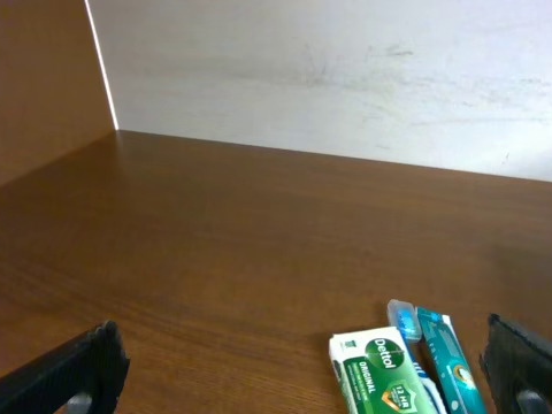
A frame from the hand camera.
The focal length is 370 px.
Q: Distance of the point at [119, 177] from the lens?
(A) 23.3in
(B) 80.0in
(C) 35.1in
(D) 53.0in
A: A
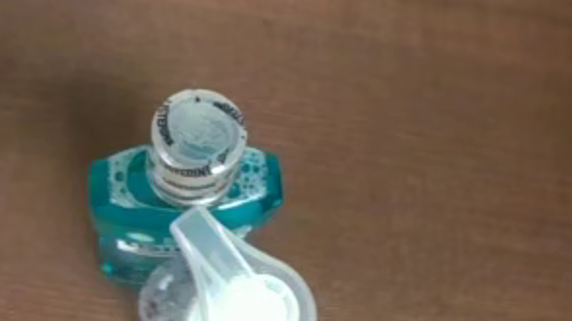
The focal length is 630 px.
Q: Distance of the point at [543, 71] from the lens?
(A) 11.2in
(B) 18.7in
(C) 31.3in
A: B
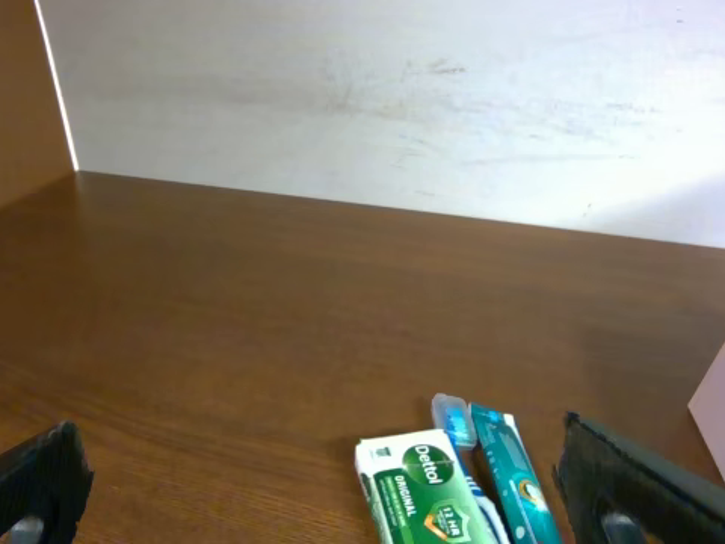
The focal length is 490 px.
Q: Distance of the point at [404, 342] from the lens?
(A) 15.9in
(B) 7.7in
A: A
